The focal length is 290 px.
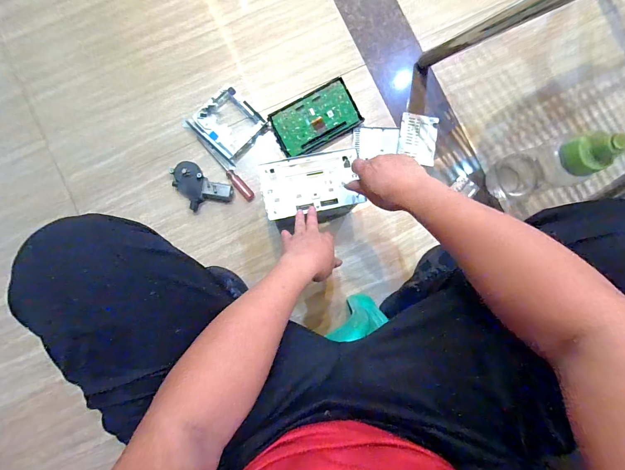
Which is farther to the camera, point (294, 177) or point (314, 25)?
point (314, 25)

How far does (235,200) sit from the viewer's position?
0.727 metres

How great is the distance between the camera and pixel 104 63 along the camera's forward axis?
764 mm

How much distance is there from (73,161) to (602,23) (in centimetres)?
142.2

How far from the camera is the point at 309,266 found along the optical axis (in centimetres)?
41.6

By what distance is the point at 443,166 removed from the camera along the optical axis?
29.54 inches

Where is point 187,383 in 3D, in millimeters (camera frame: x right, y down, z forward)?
(-119, 140, 278)

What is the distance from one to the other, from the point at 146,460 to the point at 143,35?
946mm

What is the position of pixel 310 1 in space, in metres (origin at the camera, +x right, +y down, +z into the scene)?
(-0.005, -0.605, 0.761)

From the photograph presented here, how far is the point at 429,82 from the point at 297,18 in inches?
15.07

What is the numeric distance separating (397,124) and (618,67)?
0.623m

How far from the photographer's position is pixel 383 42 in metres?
0.767

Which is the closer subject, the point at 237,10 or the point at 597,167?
the point at 597,167

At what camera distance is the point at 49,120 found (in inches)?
28.83

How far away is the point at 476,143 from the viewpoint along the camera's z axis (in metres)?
0.762

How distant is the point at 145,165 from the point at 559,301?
84.1 cm

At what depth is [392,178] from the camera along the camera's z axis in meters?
0.403

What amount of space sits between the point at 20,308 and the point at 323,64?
0.784 meters

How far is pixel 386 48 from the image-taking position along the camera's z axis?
2.510ft

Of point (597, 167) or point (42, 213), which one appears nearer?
point (597, 167)

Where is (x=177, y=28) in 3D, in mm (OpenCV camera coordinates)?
(-357, -544, 774)
